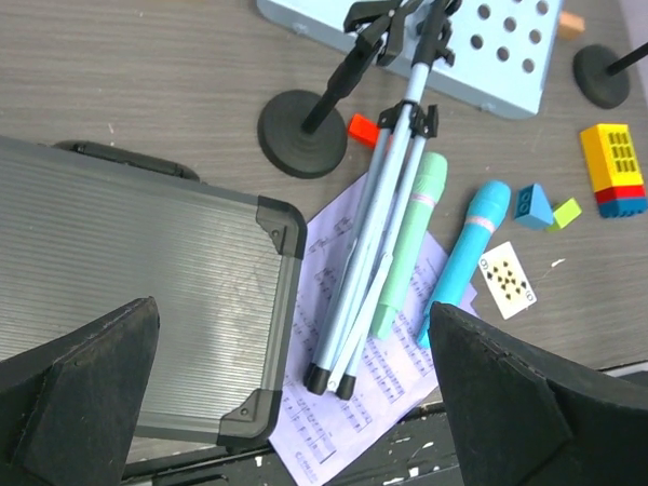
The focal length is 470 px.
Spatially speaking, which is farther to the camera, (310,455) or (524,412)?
(310,455)

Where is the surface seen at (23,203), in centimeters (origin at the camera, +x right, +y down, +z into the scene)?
(-22.4, -2.9, 33.4)

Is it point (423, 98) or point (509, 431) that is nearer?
point (509, 431)

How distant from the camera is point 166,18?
531mm

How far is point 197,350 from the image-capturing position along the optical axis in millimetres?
365

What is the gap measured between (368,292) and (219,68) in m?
0.310

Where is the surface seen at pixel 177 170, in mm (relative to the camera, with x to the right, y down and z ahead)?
(-151, -75, 476)

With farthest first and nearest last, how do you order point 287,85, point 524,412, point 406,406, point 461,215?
point 461,215
point 287,85
point 406,406
point 524,412

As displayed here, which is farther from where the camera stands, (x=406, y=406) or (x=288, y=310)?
(x=406, y=406)

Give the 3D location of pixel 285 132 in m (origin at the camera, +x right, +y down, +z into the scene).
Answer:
(-0.044, -0.126, 0.534)

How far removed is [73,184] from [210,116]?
0.211 m

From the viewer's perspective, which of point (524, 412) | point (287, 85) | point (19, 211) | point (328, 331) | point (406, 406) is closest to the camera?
point (524, 412)

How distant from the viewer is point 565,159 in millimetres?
720

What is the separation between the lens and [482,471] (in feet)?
0.352

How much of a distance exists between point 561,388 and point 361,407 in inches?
18.10

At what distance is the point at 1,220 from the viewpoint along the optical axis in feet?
1.075

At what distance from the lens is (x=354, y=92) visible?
60.6 centimetres

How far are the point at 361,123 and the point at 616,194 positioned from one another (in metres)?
0.404

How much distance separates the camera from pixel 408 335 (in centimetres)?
55.4

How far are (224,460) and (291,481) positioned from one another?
0.072 meters

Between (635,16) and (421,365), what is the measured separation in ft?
2.539

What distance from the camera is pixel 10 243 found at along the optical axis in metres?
0.328

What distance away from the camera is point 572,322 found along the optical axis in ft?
2.149
